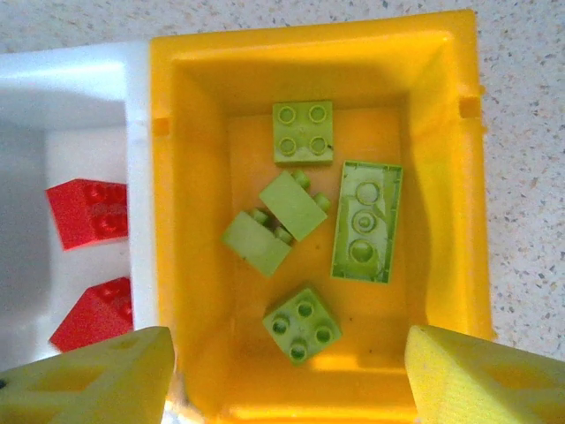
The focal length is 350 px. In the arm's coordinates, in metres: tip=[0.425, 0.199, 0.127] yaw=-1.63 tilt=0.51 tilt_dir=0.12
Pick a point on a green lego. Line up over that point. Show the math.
Green lego: pixel (369, 193)
Spot straight below the gripper: (305, 287)
Gap right in the picture ≈ 0.035 m
Gap up in the picture ≈ 0.049 m
Picture right, in the arm's axes = (cos(yaw), sin(yaw)) = (cos(-1.63), sin(-1.63)) = (-0.059, -0.998)
Picture up, in the arm's axes = (-sin(yaw), cos(yaw)) = (0.998, -0.059)
Move = gap right × picture right + gap up × picture up = 0.035 × (-0.059, -0.998) + 0.049 × (0.998, -0.059) = (0.047, -0.038) m
New position = tip + move = (0.425, 0.199) + (0.047, -0.038) = (0.472, 0.161) m
Length of the move = √(0.047² + (-0.038)²) = 0.060 m
Lined up to begin with (within 0.02 m)? 0.060 ≥ 0.02, so no
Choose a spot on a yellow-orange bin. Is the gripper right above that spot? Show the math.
Yellow-orange bin: pixel (399, 79)
Spot straight below the gripper: (305, 287)
Gap right in the picture ≈ 0.044 m
Gap up in the picture ≈ 0.096 m
Picture right, in the arm's axes = (cos(yaw), sin(yaw)) = (cos(-1.63), sin(-1.63)) = (-0.059, -0.998)
Picture up, in the arm's axes = (-sin(yaw), cos(yaw)) = (0.998, -0.059)
Move = gap right × picture right + gap up × picture up = 0.044 × (-0.059, -0.998) + 0.096 × (0.998, -0.059) = (0.093, -0.050) m
New position = tip + move = (0.425, 0.199) + (0.093, -0.050) = (0.518, 0.149) m
Length of the move = √(0.093² + (-0.050)²) = 0.106 m
Lined up (within 0.02 m)? 0.106 ≥ 0.02, so no
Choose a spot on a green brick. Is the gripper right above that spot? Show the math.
Green brick: pixel (303, 327)
Spot straight below the gripper: (305, 287)
Gap right in the picture ≈ -0.002 m
Gap up in the picture ≈ -0.020 m
Picture right, in the arm's axes = (cos(yaw), sin(yaw)) = (cos(-1.63), sin(-1.63)) = (-0.059, -0.998)
Picture up, in the arm's axes = (-sin(yaw), cos(yaw)) = (0.998, -0.059)
Move = gap right × picture right + gap up × picture up = -0.002 × (-0.059, -0.998) + (-0.020) × (0.998, -0.059) = (-0.020, 0.003) m
New position = tip + move = (0.425, 0.199) + (-0.020, 0.003) = (0.405, 0.202) m
Length of the move = √((-0.020)² + 0.003²) = 0.02022 m
Lined up (within 0.02 m)? 0.02022 ≥ 0.02, so no
